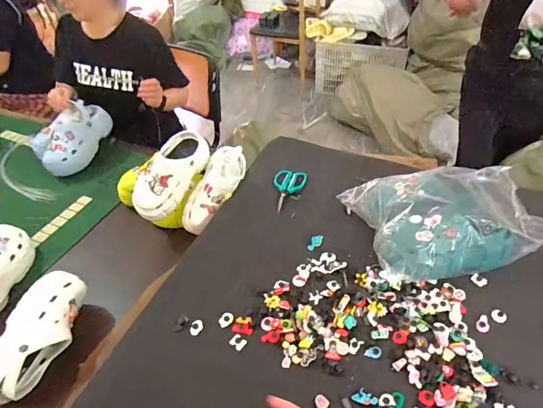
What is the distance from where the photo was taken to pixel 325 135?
2.482m

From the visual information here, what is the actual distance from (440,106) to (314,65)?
1.001 m

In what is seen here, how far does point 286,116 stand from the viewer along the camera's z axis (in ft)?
8.476

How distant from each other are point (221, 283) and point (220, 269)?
0.033m

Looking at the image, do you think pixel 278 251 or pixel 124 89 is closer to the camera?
pixel 278 251

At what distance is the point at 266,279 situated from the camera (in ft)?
2.552

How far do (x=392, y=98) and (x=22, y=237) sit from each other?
1.998m

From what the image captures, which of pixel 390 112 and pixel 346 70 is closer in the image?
pixel 390 112

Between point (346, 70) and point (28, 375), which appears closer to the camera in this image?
point (28, 375)

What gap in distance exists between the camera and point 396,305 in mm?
709

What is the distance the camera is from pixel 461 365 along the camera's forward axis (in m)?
0.626

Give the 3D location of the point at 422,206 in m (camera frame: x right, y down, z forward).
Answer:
(0.314, 0.005, 0.761)

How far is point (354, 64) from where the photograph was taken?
101.31 inches

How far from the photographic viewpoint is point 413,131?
2108 millimetres

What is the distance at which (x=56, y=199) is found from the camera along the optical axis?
1.085 metres

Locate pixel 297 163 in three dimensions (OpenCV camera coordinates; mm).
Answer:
(73, -111, 1022)

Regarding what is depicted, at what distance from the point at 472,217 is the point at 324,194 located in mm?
359

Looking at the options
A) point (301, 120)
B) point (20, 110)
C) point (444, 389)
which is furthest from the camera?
point (301, 120)

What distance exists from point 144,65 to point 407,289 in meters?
1.151

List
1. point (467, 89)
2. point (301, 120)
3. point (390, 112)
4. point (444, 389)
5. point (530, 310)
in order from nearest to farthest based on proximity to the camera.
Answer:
point (444, 389) < point (530, 310) < point (467, 89) < point (390, 112) < point (301, 120)

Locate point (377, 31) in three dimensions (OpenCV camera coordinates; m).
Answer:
(0.687, -1.116, 2.399)

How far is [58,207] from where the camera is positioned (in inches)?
42.73

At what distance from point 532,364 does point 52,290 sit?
913mm
